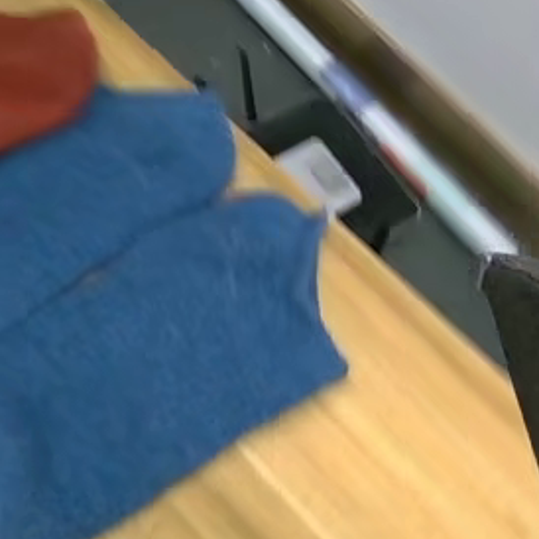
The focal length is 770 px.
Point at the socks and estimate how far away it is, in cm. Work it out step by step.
Pixel: (117, 364)
Endpoints: (74, 285), (195, 469)
Size in pixels = √((195 − 74)² + (469 − 285)²) = 220 px
Physical size ≈ 7.7 cm
Depth = focal length × physical size / size in pixels = 770 × 7.7 / 220 = 26.9 cm
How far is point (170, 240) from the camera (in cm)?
29.5
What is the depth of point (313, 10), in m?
1.199
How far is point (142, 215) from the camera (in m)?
0.302
